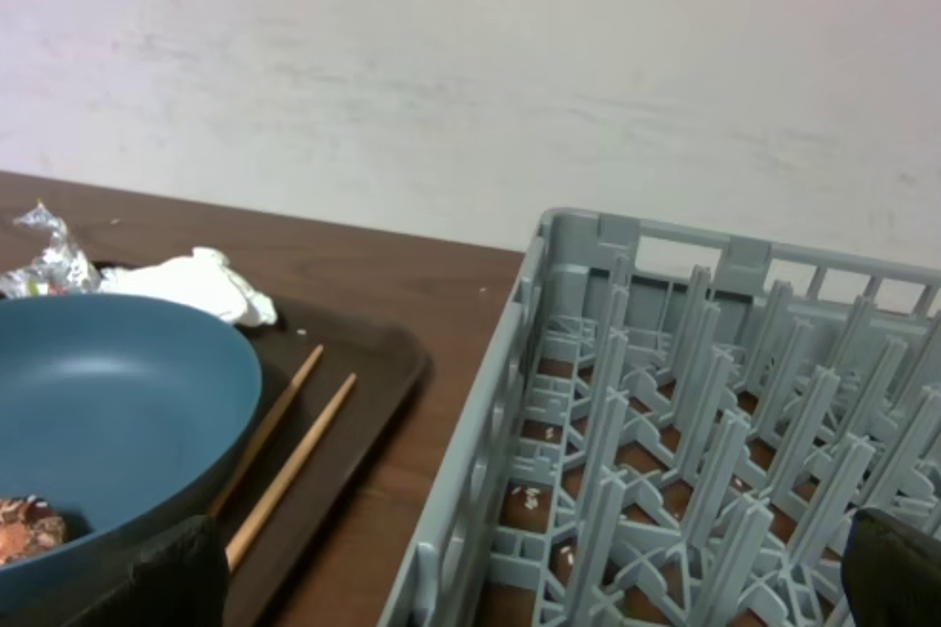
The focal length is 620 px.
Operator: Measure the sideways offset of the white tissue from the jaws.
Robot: 23.1 centimetres left
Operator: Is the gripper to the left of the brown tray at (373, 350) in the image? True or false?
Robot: false
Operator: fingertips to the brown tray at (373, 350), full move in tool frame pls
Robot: 11.2 centimetres left; 11.6 centimetres down; 31.8 centimetres forward
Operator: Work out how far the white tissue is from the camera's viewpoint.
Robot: 42.1 centimetres
